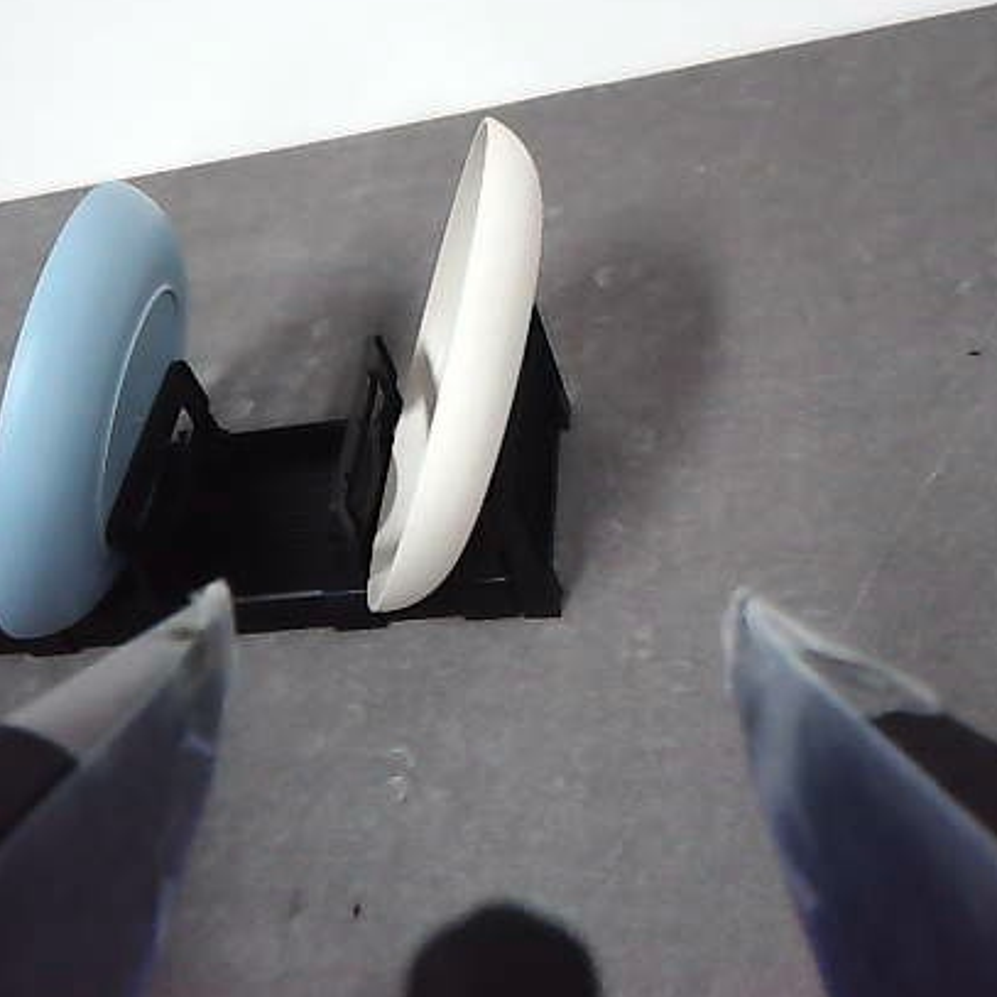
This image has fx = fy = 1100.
Compared with the fingertips, the light blue plate at column 86, row 402 sits off to the side by 14.5 cm to the left.
Relative to the jaws, the side-to-side position of the cream plate at column 461, row 351 is 0.7 cm to the left.
Depth-wise, along the approach, the plate rack at column 273, row 525 lies in front of the fingers by 36.8 cm.
With respect to the fingers, the plate rack at column 273, row 525 is located on the left.
The light blue plate at column 86, row 402 lies ahead of the gripper tips, along the gripper axis, by 26.3 cm.
